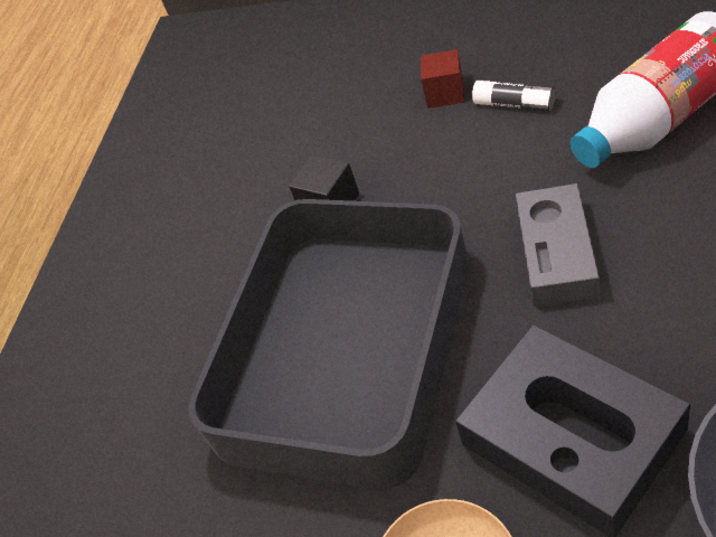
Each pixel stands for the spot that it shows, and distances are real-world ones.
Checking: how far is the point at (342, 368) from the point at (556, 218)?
approximately 7.9 inches
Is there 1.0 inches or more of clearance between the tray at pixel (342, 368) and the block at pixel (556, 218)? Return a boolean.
true
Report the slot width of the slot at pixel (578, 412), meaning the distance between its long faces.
approximately 1.1 inches
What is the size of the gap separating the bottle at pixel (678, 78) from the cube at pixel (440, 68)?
approximately 5.0 inches
